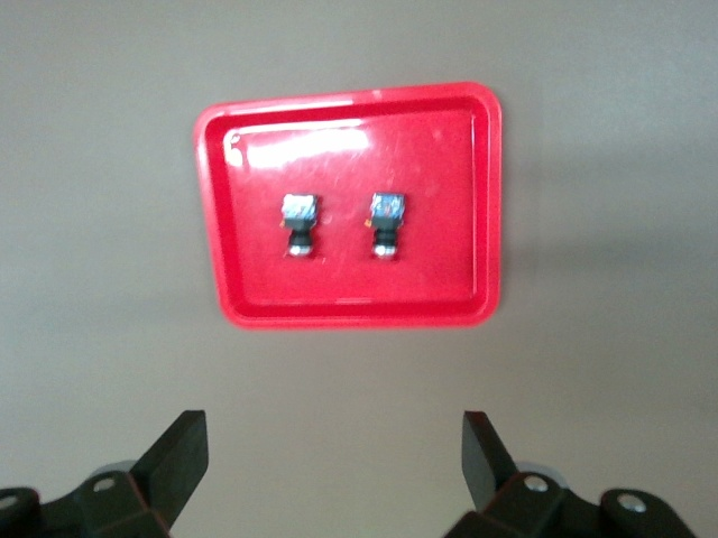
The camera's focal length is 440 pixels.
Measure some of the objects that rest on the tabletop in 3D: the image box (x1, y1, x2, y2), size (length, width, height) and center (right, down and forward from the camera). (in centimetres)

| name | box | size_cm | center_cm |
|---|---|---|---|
| red plastic tray | [194, 83, 501, 328] | [33.0, 26.0, 2.9] | [-1.2, -6.1, 50.1] |

